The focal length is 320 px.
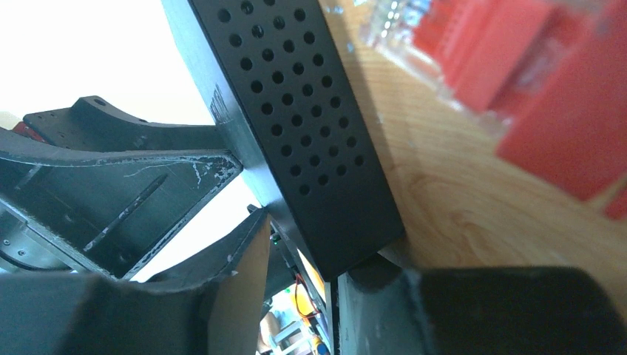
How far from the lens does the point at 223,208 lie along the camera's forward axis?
66.3 centimetres

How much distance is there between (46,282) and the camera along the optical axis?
0.03 metres

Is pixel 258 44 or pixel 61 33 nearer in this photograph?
pixel 258 44

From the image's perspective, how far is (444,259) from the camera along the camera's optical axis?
7.3cm

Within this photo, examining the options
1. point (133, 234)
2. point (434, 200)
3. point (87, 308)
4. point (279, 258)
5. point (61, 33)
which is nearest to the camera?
point (87, 308)

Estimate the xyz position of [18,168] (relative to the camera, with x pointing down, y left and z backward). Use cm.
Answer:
(-0.3, 12.9, -13.9)

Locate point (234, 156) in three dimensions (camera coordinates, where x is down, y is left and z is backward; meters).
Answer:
(-0.009, 0.037, -0.154)

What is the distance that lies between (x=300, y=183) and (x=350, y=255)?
23 mm

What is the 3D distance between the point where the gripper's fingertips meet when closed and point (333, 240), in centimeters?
7.2

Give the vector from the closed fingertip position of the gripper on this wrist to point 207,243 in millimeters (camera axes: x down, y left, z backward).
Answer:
(125, 210, -515)

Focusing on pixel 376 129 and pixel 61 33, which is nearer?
pixel 376 129

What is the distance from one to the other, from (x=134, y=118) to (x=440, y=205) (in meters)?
0.23

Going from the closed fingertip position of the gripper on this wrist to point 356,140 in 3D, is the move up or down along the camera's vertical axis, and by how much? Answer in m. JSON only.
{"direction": "up", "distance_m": 0.027}

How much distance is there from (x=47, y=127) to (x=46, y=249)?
0.233 feet

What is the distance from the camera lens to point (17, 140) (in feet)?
0.46

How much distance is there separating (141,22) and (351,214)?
555 millimetres

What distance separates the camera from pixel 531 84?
36 millimetres

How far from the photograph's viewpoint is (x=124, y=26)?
48.6 centimetres

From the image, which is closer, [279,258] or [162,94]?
[279,258]

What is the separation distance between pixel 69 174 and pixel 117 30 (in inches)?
17.55

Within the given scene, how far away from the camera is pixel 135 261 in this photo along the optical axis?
159mm

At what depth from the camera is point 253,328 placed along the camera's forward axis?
9.2 centimetres

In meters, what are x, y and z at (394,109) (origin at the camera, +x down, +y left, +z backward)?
(-0.013, -0.017, -0.063)

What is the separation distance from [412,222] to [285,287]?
0.32 m

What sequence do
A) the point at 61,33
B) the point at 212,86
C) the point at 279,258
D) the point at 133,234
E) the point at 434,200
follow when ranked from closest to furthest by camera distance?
the point at 434,200 < the point at 212,86 < the point at 133,234 < the point at 279,258 < the point at 61,33

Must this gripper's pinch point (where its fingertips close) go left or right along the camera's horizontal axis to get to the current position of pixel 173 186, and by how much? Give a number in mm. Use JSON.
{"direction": "left", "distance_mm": 60}

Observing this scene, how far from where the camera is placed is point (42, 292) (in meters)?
0.03
